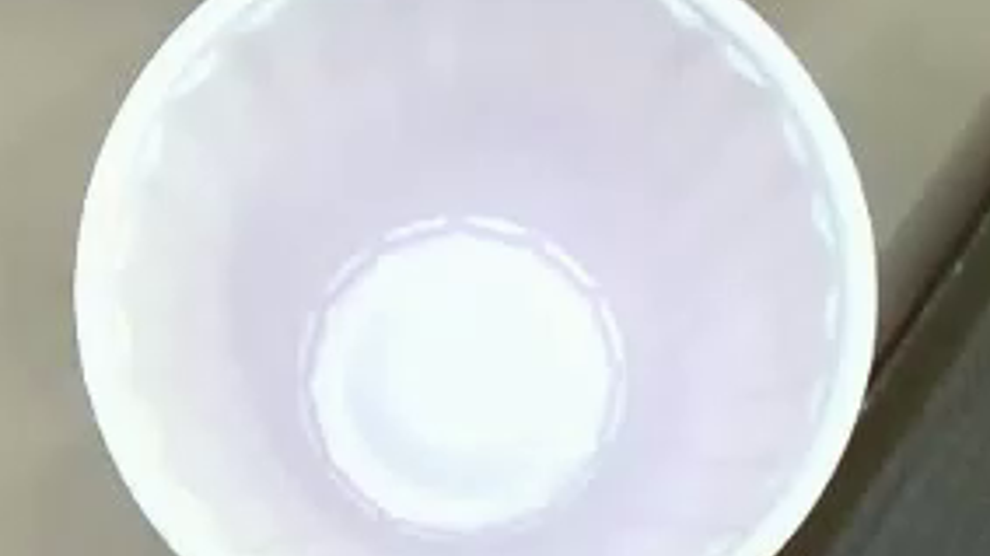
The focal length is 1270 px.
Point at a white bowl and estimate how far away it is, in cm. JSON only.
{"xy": [474, 267], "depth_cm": 24.2}
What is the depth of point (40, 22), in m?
0.254
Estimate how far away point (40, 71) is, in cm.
25.2
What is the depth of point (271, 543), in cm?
15.0
